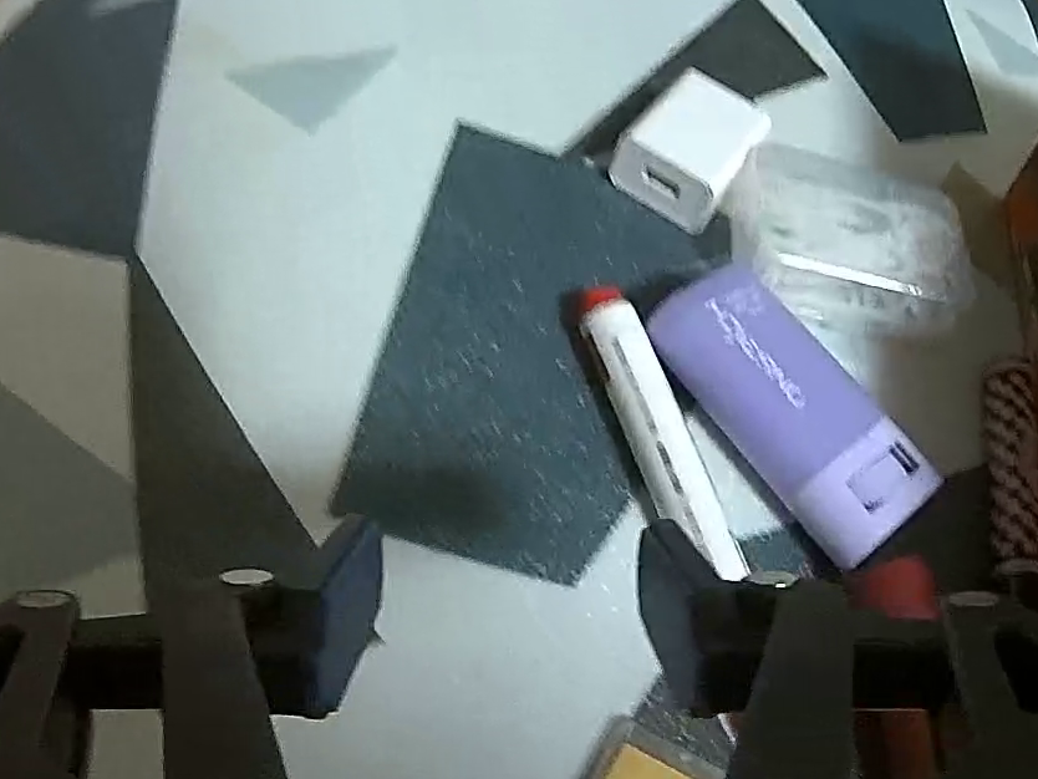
Q: If the dark red stick @ (897, 581) is pushed straight away from the white charger cube @ (691, 164), which way does the dark red stick @ (897, 581) slide in the image, right or left?
[A] right [B] left
A: [A]
Q: Numbering the items starting from the image's left edge, which gets number 1, the red cap @ (601, 299) or the purple tube @ (785, 395)?
[A] the purple tube [B] the red cap
A: [B]
Q: If you swept your eyes up from the bottom edge of the picture, which of the red cap @ (601, 299) or the dark red stick @ (897, 581) would you come to first?
[A] the red cap [B] the dark red stick
A: [B]
Q: Which direction, left or right, is a sideways-moving arm going if it passes over the red cap @ (601, 299) before the dark red stick @ (897, 581)?
[A] left [B] right
A: [B]
Q: Looking at a transparency of this image from its reverse side, is the purple tube @ (785, 395) to the left or right?
[A] right [B] left
A: [B]
